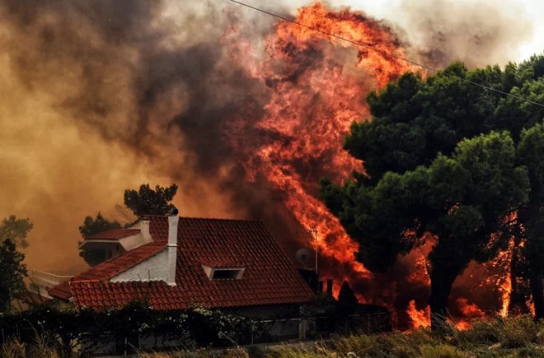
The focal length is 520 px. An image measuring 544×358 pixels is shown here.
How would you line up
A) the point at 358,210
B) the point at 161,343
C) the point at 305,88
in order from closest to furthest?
the point at 161,343
the point at 358,210
the point at 305,88

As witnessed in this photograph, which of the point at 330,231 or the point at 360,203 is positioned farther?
the point at 330,231

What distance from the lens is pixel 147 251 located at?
1126 inches

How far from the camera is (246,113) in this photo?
53.8 metres

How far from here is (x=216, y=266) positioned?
28.2 metres

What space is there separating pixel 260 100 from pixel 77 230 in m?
26.0

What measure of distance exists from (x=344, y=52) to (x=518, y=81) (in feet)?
65.3

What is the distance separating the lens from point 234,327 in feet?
81.4

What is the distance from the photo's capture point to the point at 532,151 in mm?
26234

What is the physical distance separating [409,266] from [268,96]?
75.2 feet

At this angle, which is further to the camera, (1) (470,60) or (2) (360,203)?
(1) (470,60)

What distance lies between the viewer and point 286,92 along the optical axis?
51344 mm

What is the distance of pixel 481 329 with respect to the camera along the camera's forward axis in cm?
1941

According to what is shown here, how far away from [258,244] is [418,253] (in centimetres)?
1337

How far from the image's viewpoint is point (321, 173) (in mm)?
45156

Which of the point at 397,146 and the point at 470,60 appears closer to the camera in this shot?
the point at 397,146

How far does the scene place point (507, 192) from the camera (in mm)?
25578

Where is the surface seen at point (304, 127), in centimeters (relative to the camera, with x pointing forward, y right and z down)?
(4756, 295, -463)

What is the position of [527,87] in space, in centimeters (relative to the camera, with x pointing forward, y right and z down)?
(2878, 1399, -502)

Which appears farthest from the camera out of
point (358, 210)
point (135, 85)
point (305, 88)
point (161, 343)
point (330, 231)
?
point (135, 85)

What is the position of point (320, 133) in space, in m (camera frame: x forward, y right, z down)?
(45.84, 4.21, -3.96)

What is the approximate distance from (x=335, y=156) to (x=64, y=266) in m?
33.5

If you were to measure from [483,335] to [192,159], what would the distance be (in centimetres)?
4189
